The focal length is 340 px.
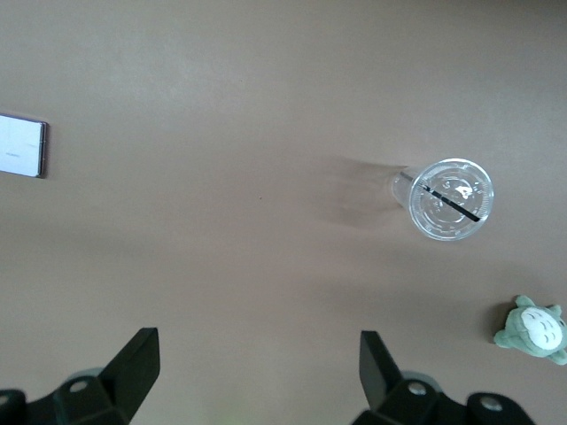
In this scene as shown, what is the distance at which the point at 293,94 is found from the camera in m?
0.511

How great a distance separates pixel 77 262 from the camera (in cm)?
56.7

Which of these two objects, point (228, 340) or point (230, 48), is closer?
point (230, 48)

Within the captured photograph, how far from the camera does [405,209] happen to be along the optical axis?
1.779 ft

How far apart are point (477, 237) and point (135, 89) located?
1.911 ft

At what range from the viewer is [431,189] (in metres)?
0.406

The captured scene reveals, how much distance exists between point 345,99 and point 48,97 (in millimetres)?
452

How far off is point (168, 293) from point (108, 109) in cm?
30.8

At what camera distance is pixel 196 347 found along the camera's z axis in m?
0.595

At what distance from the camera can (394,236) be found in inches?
21.72

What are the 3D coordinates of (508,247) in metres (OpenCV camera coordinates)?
(0.361, 0.055, 0.552)

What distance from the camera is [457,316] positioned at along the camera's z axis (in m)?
0.576

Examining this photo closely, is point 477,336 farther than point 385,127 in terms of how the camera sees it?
Yes

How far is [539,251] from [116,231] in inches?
27.14

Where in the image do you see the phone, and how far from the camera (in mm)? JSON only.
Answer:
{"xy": [20, 144], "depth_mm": 518}

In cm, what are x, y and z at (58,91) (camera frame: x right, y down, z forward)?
(-34.5, -18.6, 51.5)

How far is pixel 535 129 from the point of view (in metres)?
0.516

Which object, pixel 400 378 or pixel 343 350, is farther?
pixel 343 350
